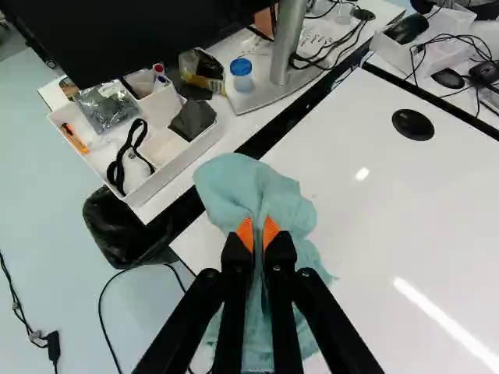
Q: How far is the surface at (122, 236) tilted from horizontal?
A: 5 degrees
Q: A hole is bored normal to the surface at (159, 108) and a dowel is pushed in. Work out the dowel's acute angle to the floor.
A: 0 degrees
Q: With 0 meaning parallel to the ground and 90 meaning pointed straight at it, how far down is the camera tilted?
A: 63 degrees
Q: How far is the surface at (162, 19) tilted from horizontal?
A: 87 degrees
